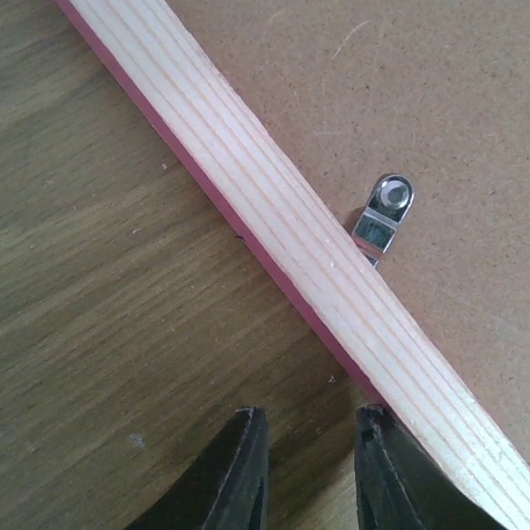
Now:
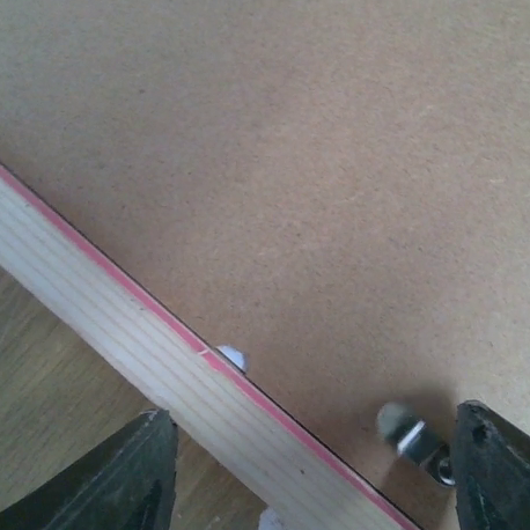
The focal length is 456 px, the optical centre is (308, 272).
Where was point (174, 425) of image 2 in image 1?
on the gripper
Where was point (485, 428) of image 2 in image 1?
on the gripper
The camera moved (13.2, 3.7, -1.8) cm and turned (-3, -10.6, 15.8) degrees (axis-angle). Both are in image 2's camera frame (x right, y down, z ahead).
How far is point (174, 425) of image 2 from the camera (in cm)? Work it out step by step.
Match in image 1: it moves with the camera, so can't triangulate
Depth by eye ~ 9.3 cm
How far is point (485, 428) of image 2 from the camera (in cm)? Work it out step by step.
Match in image 1: it moves with the camera, so can't triangulate
Depth by eye ~ 7.8 cm
